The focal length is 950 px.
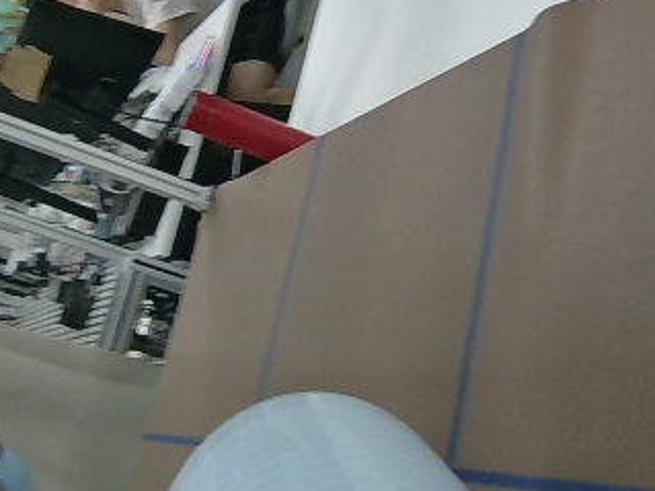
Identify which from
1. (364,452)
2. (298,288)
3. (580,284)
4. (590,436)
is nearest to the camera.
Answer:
(364,452)

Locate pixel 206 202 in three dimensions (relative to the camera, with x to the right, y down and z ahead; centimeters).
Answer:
(-19.9, -7.1, 155.3)

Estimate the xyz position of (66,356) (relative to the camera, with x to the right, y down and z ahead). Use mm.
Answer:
(-542, 230, 1977)

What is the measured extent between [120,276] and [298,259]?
40.94 inches

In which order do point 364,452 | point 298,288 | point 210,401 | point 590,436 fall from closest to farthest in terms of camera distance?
point 364,452
point 590,436
point 298,288
point 210,401

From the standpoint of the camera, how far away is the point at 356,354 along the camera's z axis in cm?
97.7

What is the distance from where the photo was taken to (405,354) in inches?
35.21

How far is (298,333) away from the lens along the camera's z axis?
43.64 inches

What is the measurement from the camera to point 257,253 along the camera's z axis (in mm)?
1302

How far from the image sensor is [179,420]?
1363 mm

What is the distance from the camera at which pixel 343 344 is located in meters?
1.005

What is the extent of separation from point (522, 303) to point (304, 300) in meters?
0.399

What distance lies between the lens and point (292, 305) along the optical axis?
115.1 cm

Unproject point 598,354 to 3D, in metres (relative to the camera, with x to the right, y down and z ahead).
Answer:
(0.186, 0.074, 0.676)

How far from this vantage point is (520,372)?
2.436 feet

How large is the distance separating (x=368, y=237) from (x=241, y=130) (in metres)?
0.465

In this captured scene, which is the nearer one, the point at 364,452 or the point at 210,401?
the point at 364,452

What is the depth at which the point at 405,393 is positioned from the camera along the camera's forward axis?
0.873 metres

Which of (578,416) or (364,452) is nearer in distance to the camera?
(364,452)

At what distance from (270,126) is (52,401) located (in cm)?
85.8

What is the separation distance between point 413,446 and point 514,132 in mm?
700

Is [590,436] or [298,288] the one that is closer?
[590,436]

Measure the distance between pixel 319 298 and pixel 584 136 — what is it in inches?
16.48
